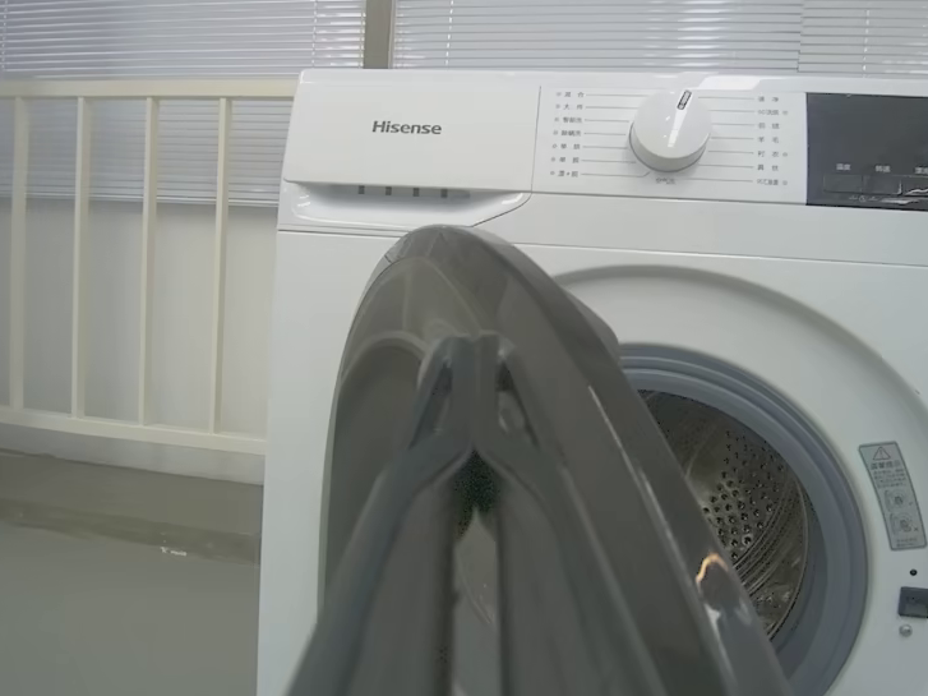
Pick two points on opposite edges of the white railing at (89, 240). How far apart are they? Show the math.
Actual size ≈ 83.6 cm
Edges: (89, 82), (89, 434)
Size in pixels = 434 - 82 = 352 px
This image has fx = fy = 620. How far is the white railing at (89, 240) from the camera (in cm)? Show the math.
Depth = focal length × actual size / size in pixels = 620 × 83.6 / 352 = 147.2 cm
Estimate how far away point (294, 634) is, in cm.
51.4
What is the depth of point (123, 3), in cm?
150.0
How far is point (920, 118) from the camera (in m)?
0.427
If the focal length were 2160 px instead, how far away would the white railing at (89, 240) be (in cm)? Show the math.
Depth = focal length × actual size / size in pixels = 2160 × 83.6 / 352 = 513.0 cm
